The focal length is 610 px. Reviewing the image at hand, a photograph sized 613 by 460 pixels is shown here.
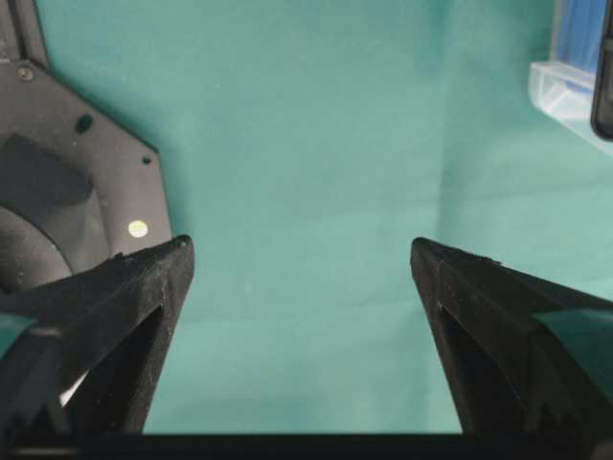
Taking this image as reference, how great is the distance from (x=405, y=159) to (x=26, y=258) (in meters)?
0.233

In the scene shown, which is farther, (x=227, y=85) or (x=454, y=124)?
(x=454, y=124)

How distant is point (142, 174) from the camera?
363mm

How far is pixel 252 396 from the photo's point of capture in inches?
18.55

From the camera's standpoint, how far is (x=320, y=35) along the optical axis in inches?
13.96

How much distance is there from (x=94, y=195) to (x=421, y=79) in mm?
214

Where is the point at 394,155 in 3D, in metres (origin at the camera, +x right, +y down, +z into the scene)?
(0.063, -0.045, 0.394)

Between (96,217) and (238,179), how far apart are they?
92mm

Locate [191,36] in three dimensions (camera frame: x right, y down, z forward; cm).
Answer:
(-6.0, -10.7, 34.6)

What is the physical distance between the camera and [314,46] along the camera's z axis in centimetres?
35.7

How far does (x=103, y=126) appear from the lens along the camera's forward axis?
0.344 meters

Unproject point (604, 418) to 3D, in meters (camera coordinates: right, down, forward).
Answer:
(0.045, 0.028, 0.089)

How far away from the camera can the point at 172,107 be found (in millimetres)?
363

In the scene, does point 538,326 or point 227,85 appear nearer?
point 538,326

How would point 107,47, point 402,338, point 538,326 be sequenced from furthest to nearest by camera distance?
1. point 402,338
2. point 107,47
3. point 538,326

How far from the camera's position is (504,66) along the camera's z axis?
376 mm

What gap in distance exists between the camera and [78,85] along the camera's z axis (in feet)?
1.147

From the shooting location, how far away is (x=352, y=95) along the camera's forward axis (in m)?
0.372

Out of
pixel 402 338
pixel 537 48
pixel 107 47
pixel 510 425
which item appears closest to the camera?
pixel 510 425

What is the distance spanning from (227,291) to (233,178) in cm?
8.5

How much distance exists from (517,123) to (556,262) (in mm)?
118

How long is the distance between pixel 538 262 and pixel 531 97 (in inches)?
5.03
